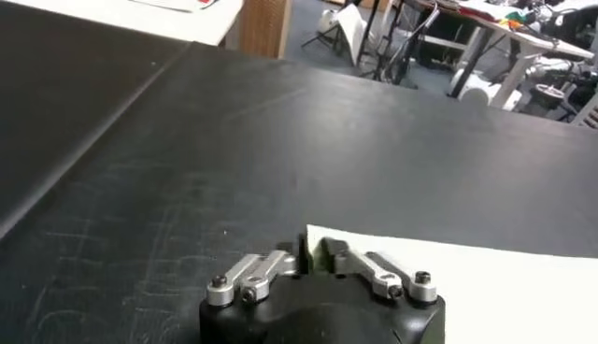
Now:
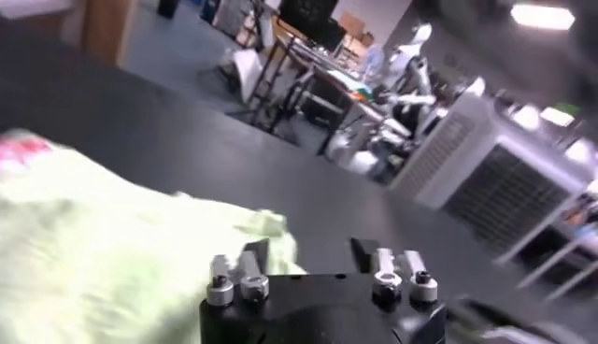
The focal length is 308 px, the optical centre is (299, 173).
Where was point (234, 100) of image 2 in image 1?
[343, 64]
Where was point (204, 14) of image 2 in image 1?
out of view
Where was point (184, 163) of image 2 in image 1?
[460, 163]
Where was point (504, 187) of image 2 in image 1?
out of view
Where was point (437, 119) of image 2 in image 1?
out of view
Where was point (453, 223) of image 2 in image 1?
out of view
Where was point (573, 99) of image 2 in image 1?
out of view
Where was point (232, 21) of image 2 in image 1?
out of view
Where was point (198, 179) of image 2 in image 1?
[484, 179]
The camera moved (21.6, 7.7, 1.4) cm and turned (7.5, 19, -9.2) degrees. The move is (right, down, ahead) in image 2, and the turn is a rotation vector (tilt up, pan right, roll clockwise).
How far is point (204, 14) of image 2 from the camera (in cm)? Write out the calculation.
Same point in image 1: out of view, so can't triangulate
Depth ≈ 595.0 cm
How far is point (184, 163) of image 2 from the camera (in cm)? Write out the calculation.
Same point in image 1: (460, 163)
Lens distortion: small
With the camera's turn undone = (460, 163) rotated by (-7.5, -19, 9.2) degrees = (343, 218)
Disparity in x = 343 − 184 = 159 px
Pixels from centre = 343 − 299 = 44 px
Depth = (focal length × move right − pixels from centre × move ahead) ÷ disparity = (308 × 21.6 − 44 × 1.4) ÷ 159 = (6652.8 − 61.6) ÷ 159 = 6591.2 ÷ 159 = 41.5 cm
